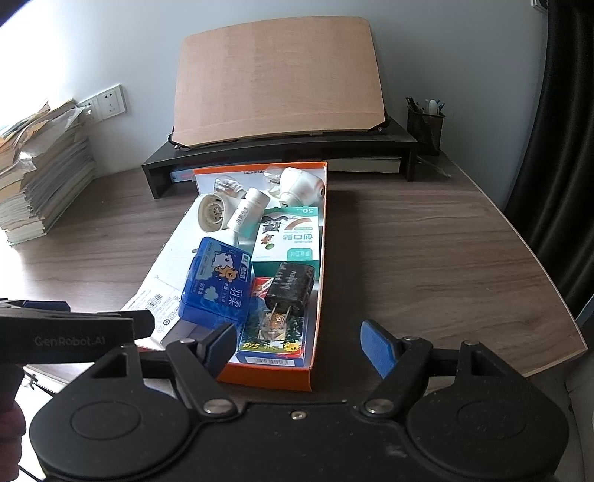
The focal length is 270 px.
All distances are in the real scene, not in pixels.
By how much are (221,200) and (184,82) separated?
0.298 meters

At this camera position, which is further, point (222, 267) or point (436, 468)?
point (222, 267)

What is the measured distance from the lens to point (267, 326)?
23.2 cm

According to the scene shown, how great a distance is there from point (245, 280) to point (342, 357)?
0.113 m

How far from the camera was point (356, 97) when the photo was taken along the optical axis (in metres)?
0.413

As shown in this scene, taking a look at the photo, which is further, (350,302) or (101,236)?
(101,236)

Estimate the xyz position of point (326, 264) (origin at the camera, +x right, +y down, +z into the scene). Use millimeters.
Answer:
(31, 6, 311)

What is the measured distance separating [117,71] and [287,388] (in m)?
0.760

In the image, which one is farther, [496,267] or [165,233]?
[165,233]

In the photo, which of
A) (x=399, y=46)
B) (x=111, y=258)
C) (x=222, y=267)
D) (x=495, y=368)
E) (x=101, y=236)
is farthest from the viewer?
(x=399, y=46)

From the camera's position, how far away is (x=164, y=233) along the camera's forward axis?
0.384m

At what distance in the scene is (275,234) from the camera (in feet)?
0.995

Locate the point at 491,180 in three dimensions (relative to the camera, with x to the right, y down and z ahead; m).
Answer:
(0.566, -0.232, 0.645)

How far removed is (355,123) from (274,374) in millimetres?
391

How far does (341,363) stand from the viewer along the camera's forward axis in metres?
0.222

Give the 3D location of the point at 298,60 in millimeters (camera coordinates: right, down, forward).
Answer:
(0, -358, 404)

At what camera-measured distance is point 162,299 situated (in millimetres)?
251

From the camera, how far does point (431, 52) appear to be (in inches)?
17.26

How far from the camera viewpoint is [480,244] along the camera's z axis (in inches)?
12.46

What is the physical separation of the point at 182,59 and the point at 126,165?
361 millimetres

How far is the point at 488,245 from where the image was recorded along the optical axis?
31.3cm

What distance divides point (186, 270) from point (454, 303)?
306mm

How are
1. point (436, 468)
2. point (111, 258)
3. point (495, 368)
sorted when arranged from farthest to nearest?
point (111, 258), point (495, 368), point (436, 468)
